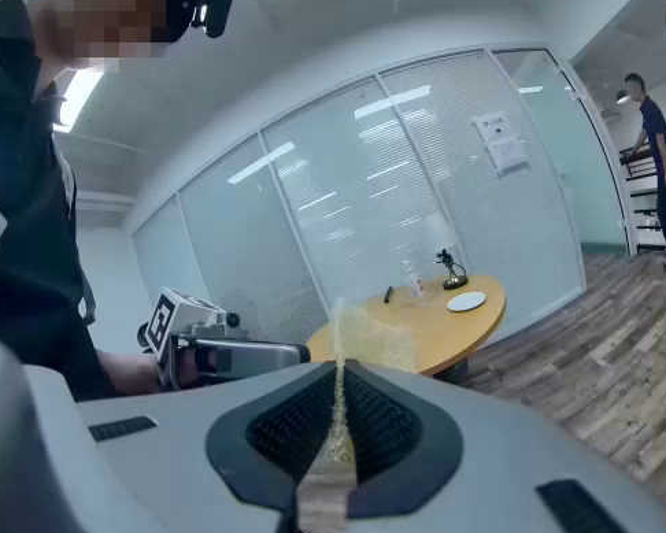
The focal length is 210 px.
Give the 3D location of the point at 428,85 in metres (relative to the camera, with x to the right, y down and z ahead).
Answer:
(0.724, -1.407, 1.192)

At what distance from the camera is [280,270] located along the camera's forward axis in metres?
1.663

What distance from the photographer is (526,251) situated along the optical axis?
1209 millimetres

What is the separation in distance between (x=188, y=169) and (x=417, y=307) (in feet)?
7.586

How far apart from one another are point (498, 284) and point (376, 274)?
85.6 cm

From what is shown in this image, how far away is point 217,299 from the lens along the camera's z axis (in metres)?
1.849

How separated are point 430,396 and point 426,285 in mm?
1229

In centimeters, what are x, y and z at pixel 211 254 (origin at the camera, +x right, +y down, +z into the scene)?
(-113.6, -11.0, 179.7)

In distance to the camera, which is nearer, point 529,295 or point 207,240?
point 529,295

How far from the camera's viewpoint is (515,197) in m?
1.175

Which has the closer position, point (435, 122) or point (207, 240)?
point (435, 122)

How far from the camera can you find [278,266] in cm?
166.0

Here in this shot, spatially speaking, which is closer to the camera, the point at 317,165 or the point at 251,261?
the point at 317,165

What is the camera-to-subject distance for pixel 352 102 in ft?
4.423

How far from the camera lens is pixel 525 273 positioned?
123.4 centimetres

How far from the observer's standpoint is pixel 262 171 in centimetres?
158.5

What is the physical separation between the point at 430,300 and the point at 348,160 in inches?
44.58

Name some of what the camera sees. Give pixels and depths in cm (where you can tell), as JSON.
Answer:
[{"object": "plate", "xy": [466, 303], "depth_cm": 71.1}, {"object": "thin yellowish scrub sponge", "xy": [358, 341]}]
